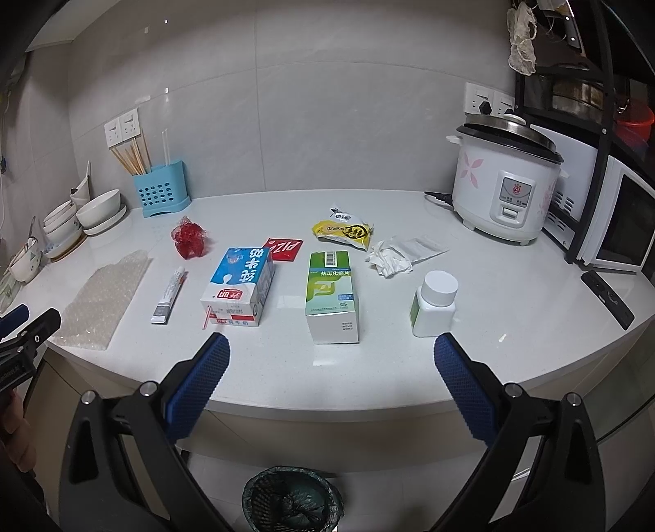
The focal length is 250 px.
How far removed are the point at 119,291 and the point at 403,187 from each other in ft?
2.240

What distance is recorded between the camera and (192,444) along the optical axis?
51.2 centimetres

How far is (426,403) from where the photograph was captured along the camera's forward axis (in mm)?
199

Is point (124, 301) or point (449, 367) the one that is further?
point (124, 301)

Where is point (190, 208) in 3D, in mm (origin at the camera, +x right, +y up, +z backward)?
(-385, 155, -584)

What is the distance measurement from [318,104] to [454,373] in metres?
0.599

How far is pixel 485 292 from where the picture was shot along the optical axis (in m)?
0.316

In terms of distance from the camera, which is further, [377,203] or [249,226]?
[377,203]

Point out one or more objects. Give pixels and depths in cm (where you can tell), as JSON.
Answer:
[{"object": "green box", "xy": [333, 298], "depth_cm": 24.7}, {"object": "bin", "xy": [293, 500]}, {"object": "counter", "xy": [369, 381], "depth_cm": 22.2}, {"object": "milk carton", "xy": [240, 287], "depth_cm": 27.5}, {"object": "pill bottle", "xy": [435, 305], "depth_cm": 23.4}, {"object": "crumpled tissue", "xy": [389, 262], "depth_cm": 35.0}]

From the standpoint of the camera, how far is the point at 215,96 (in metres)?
0.469

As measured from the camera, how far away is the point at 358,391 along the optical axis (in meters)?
0.214

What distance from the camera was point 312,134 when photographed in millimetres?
547

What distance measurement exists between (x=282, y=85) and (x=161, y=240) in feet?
1.466

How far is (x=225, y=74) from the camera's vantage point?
17.21 inches

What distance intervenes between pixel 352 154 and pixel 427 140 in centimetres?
19.7

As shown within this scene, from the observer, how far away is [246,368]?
23.2 cm

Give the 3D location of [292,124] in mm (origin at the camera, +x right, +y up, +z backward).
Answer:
(-101, 342, -532)

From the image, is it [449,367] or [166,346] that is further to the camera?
[166,346]
